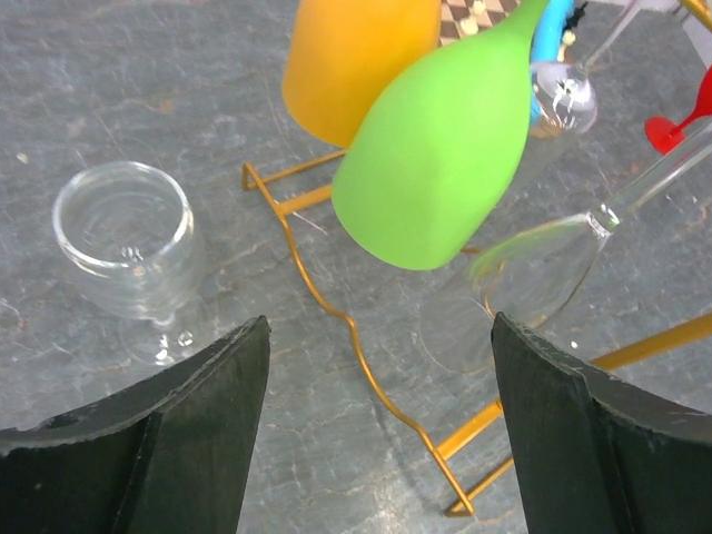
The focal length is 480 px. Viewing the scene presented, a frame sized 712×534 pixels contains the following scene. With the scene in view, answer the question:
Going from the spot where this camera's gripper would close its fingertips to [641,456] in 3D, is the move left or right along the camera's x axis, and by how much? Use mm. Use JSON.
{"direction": "right", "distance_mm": 30}

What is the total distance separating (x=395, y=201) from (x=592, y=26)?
2.355 feet

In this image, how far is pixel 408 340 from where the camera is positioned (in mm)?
439

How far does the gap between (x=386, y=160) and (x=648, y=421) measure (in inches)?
6.36

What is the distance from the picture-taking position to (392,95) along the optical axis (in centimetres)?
20.7

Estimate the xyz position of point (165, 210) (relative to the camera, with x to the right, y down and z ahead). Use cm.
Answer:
(-9.9, -2.9, 25.7)

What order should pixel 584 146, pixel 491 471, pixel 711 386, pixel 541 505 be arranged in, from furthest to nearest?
1. pixel 584 146
2. pixel 711 386
3. pixel 491 471
4. pixel 541 505

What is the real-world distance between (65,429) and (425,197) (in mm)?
167

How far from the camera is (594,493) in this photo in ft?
0.25

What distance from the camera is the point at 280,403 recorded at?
39.1cm

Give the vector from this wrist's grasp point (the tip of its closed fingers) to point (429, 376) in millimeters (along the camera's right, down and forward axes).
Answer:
(59, 79, 280)

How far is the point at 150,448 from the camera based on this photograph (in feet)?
0.25

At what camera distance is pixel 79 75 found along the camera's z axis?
0.47 m

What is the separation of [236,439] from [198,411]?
2.6cm

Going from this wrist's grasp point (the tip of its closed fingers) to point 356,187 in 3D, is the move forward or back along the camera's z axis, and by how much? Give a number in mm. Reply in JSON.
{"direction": "forward", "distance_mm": 82}

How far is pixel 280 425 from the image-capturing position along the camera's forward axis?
1.260 feet

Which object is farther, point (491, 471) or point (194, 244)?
point (491, 471)

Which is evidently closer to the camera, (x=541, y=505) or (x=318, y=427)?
(x=541, y=505)

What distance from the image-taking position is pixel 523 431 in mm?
115

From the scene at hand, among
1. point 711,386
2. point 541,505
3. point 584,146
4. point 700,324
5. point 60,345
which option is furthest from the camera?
point 584,146

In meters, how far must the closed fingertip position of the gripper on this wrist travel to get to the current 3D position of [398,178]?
0.09

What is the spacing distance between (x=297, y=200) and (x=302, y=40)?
23.0cm

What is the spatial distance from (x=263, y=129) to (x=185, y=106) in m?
0.08

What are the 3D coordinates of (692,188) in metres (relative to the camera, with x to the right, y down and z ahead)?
(0.465, -0.109, 0.631)

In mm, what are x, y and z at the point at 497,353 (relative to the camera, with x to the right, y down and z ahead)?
(42, 26, 141)

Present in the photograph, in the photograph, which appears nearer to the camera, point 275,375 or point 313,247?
point 275,375

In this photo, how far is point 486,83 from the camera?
18.8 centimetres
